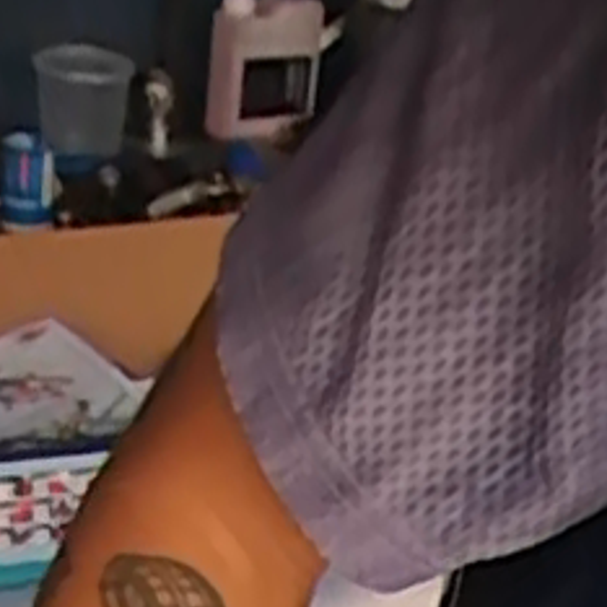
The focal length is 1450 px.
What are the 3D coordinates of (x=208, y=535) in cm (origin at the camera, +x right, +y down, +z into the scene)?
(-2.4, 5.8, 35.8)

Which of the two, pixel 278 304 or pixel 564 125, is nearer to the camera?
pixel 564 125

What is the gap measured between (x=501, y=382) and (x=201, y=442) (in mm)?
91

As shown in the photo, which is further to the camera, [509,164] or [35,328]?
[35,328]

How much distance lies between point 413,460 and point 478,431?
0.015 metres

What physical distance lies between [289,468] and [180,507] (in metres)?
0.042

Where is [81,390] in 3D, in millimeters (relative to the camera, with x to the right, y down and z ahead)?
(-197, 77, 1279)

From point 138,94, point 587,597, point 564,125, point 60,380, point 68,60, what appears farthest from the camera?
point 138,94

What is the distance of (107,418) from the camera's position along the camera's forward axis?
124.9 cm

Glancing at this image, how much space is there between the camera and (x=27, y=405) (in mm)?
1280

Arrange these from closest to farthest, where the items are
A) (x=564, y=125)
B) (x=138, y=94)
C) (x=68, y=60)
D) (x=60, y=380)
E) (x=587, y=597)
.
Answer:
(x=564, y=125)
(x=587, y=597)
(x=60, y=380)
(x=68, y=60)
(x=138, y=94)

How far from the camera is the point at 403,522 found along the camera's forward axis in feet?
1.061

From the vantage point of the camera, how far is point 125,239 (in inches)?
54.09

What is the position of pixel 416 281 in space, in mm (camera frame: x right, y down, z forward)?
(23, -4, 305)

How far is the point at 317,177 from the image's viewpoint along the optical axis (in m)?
0.334

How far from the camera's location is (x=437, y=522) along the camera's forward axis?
323 mm

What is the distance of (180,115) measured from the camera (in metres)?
1.937

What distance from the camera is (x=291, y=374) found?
0.330 meters

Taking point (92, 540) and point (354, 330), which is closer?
point (354, 330)

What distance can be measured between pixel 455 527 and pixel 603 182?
88 mm

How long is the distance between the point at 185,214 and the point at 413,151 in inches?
46.05

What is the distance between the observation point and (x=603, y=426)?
0.302 m

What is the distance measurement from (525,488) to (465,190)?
67mm
